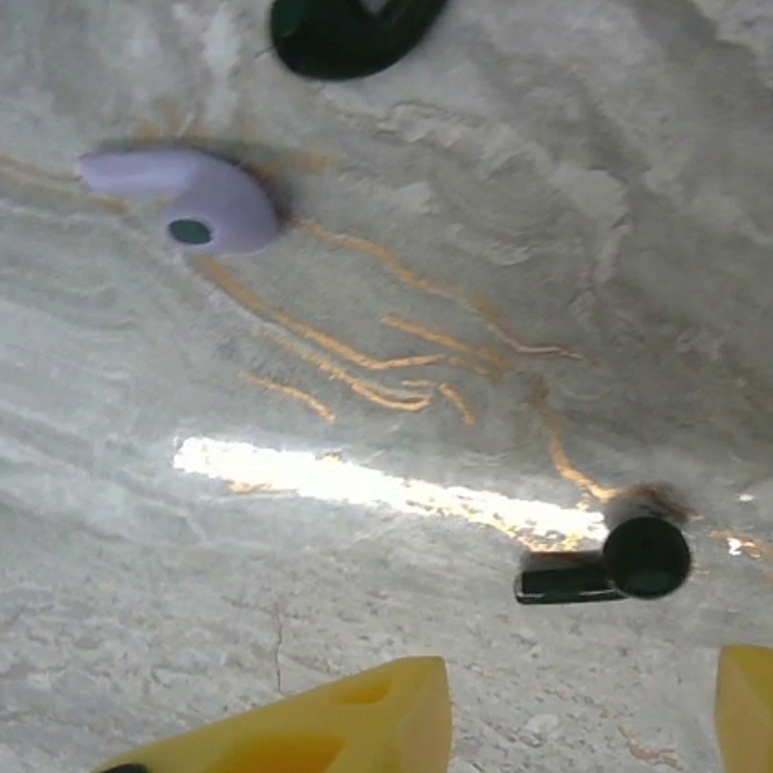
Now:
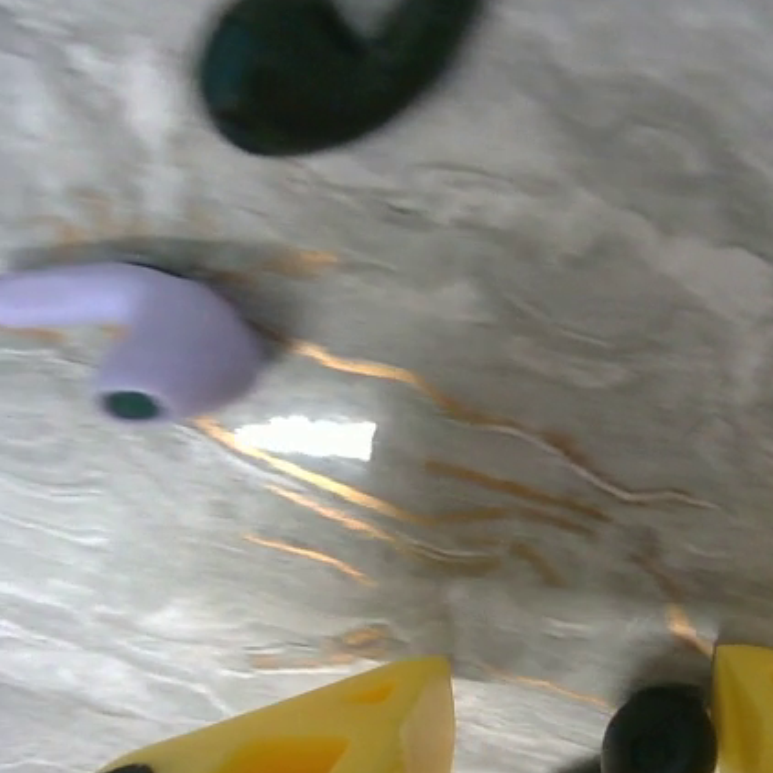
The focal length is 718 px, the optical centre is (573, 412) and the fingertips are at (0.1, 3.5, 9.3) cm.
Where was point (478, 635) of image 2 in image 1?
[410, 463]
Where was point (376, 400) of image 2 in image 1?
[351, 266]
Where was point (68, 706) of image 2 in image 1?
[67, 529]
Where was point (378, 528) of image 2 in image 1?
[342, 369]
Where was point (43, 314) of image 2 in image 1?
[124, 180]
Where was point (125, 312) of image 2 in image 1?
[186, 181]
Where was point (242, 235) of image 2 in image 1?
[271, 140]
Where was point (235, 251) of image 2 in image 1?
[264, 151]
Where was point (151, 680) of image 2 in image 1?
[142, 504]
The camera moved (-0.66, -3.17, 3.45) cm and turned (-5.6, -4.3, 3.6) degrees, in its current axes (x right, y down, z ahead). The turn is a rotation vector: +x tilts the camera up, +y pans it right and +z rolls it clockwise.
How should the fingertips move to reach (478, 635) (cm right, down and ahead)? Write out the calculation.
In image 1: (410, 463)
Lens distortion: small
With the camera's turn undone = (410, 463) rotated by (5.6, 4.3, -3.6) degrees = (467, 401)
Shift in y = 401 - 635 = -234 px
Pixels from centre = 401 - 412 = -11 px
Depth = (focal length * move down - pixels from centre * move ahead) / shift = (718 * (-3.17) - (-11) * 3.45) / (-234) = (-2276.06 - (-37.95)) / (-234) = -2238.11 / (-234) = 9.6 cm
Right of the camera = (x - centre x) * depth / focal length = (478 - 573) * 9.6 / 718 = -1.3 cm
Down from the camera = (y - centre y) * depth / focal length = (635 - 412) * 9.6 / 718 = 3.0 cm
From the fingertips = (right, down, depth) - fingertips = (-1.3, 3.0, 9.6) - (0.1, 3.5, 9.3) = (-1.4, -0.5, 0.3) cm
Would closing now pinch that exact spot? yes
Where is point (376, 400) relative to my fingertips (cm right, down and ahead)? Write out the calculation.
In image 1: (351, 266)
Lens distortion: small
With the camera's turn undone = (351, 266) rotated by (5.6, 4.3, -3.6) degrees = (393, 208)
Shift in y = 208 - 400 = -192 px
Pixels from centre = 208 - 412 = -204 px
Depth = (focal length * move down - pixels from centre * move ahead) / shift = (718 * (-3.17) - (-204) * 3.45) / (-192) = (-2276.06 - (-703.8)) / (-192) = -1572.26 / (-192) = 8.2 cm
Right of the camera = (x - centre x) * depth / focal length = (376 - 573) * 8.2 / 718 = -2.2 cm
Down from the camera = (y - centre y) * depth / focal length = (400 - 412) * 8.2 / 718 = -0.1 cm
From the fingertips = (right, down, depth) - fingertips = (-2.2, -0.1, 8.2) - (0.1, 3.5, 9.3) = (-2.3, -3.6, -1.1) cm
Would closing now pinch that exact spot? no
